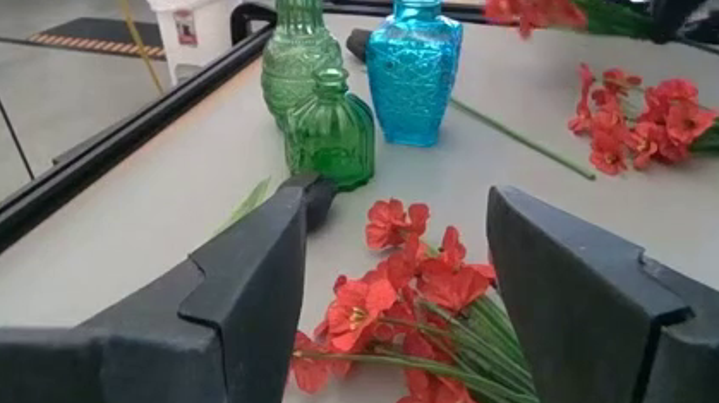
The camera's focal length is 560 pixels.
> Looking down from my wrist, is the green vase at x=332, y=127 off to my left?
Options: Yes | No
Yes
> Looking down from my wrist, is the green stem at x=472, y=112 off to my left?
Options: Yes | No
No
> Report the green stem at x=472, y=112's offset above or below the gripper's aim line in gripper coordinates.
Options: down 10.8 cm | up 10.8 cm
down 10.8 cm
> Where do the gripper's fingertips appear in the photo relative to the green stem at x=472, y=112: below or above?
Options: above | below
below
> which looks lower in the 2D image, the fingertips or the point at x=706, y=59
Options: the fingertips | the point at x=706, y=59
the fingertips
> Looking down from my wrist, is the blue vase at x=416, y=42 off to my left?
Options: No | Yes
No
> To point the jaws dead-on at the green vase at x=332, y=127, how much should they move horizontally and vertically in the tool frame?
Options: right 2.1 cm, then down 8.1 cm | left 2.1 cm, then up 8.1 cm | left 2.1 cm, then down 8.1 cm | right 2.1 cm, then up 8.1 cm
left 2.1 cm, then down 8.1 cm
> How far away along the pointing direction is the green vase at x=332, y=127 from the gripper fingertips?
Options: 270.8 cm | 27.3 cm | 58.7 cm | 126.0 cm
27.3 cm
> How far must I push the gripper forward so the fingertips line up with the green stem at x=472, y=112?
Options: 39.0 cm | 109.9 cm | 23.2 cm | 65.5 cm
39.0 cm
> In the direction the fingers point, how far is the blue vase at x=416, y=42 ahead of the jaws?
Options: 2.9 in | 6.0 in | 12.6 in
12.6 in
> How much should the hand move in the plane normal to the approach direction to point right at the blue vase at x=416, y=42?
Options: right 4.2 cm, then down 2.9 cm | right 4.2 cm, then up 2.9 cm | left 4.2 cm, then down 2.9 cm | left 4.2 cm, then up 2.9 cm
right 4.2 cm, then down 2.9 cm
